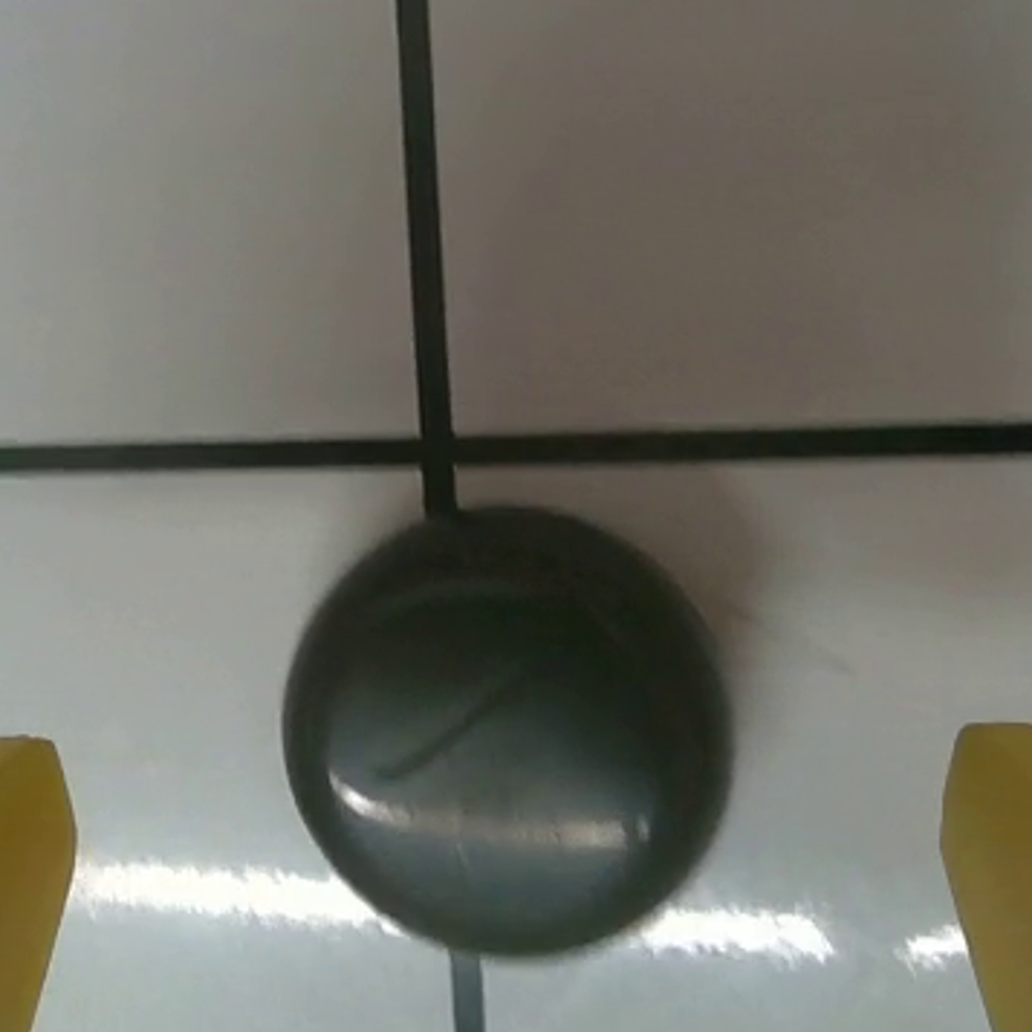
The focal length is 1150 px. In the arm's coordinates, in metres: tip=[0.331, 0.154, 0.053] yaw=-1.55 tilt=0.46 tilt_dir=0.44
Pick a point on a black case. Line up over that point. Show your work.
Black case: at (507, 732)
Going straight down, the gripper lands at: (554, 686)
Gap right in the picture ≈ -0.005 m
Gap up in the picture ≈ -0.005 m
Picture right, in the arm's axes = (cos(yaw), sin(yaw)) = (cos(-1.55), sin(-1.55)) = (0.021, -1.000)
Picture up, in the arm's axes = (-sin(yaw), cos(yaw)) = (1.000, 0.021)
Move = gap right * picture right + gap up * picture up = -0.005 * (0.021, -1.000) + (-0.005) * (1.000, 0.021) = (-0.005, 0.005) m
Target = tip + move = (0.331, 0.154) + (-0.005, 0.005) = (0.326, 0.159) m
Length of the move = sqrt((-0.005)^2 + 0.005^2) = 0.007 m
Lined up already (within 0.02 m)? 0.007 < 0.02, so yes
